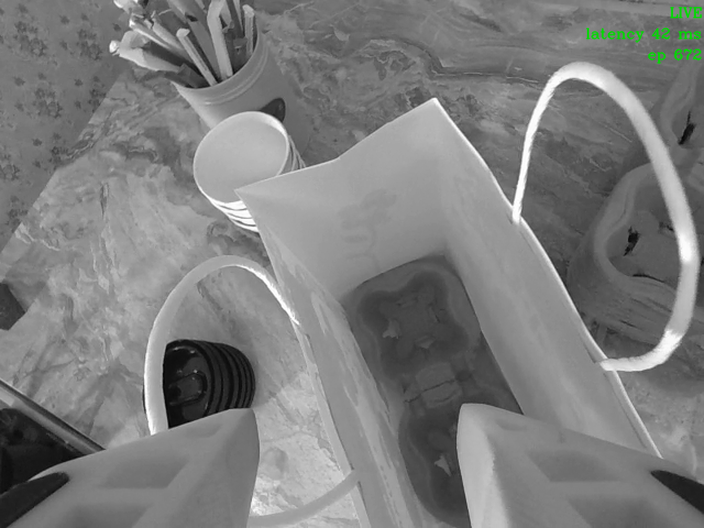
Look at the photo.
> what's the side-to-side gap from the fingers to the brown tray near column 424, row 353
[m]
0.065 to the right
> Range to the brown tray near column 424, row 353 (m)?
0.397
